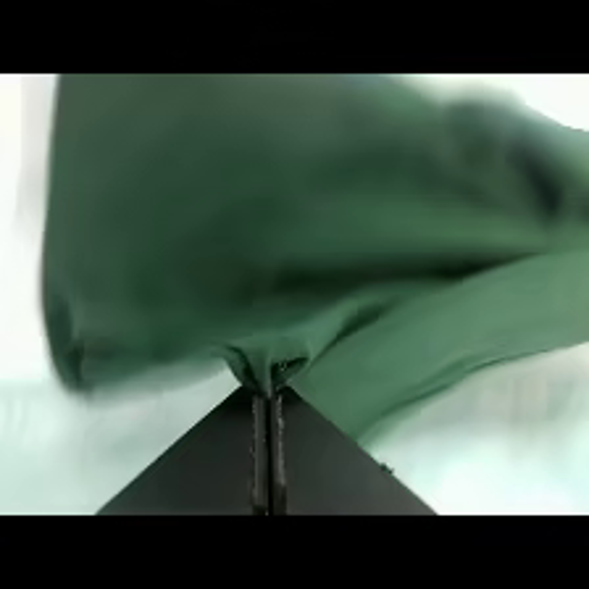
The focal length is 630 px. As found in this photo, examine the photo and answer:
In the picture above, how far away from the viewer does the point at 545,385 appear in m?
0.58

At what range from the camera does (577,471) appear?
2.077 feet

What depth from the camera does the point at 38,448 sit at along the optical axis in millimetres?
271

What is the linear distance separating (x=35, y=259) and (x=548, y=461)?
51.3cm

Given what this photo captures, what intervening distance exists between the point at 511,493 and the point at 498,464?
3.7cm

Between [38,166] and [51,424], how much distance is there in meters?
0.11

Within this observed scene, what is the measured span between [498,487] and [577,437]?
15.3 centimetres

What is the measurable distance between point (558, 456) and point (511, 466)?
0.292 feet

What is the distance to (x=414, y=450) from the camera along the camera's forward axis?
1.488ft

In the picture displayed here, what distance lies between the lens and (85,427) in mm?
285

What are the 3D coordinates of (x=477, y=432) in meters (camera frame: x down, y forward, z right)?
(0.103, 0.508, 0.164)

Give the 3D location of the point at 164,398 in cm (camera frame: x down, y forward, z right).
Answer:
(4.6, 31.0, -5.4)

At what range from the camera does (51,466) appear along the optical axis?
10.84 inches

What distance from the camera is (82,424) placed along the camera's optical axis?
0.28m

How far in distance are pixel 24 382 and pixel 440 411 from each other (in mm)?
310

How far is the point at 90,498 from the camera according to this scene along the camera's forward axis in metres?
0.29

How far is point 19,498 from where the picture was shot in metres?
0.27

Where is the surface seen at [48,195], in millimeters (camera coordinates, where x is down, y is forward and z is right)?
(-45, 261, -93)
